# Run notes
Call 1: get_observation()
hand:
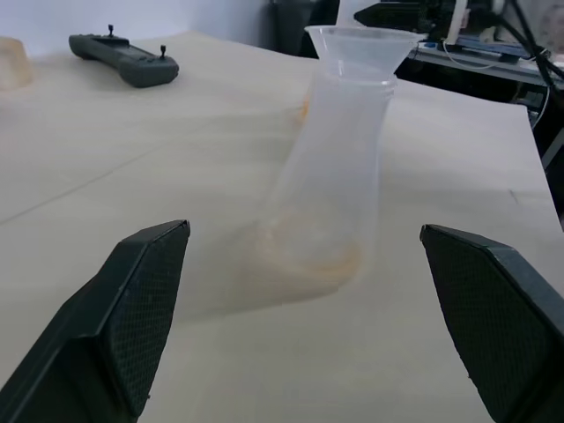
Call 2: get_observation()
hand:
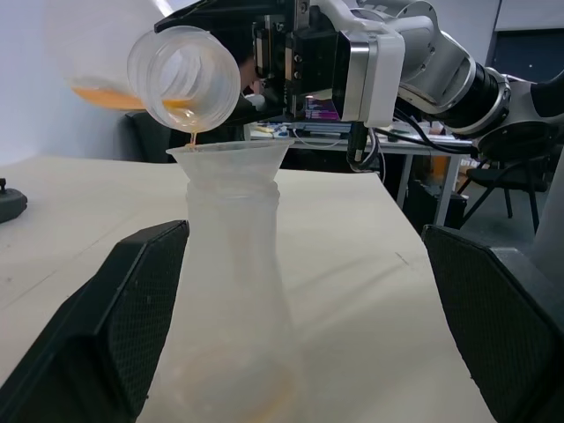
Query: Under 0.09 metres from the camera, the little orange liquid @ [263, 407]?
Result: no
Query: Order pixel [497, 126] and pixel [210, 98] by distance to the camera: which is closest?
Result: pixel [210, 98]
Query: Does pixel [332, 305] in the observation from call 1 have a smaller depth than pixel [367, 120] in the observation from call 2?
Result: no
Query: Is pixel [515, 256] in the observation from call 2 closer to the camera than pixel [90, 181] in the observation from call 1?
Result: yes
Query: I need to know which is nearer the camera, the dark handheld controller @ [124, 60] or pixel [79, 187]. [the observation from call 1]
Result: pixel [79, 187]
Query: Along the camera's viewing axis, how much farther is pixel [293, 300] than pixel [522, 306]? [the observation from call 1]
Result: 0.162 metres
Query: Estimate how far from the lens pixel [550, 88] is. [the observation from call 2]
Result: 0.282 metres
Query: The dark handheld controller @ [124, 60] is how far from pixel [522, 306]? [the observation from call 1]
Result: 0.587 metres
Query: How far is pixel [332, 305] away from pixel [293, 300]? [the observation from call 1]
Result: 0.025 metres
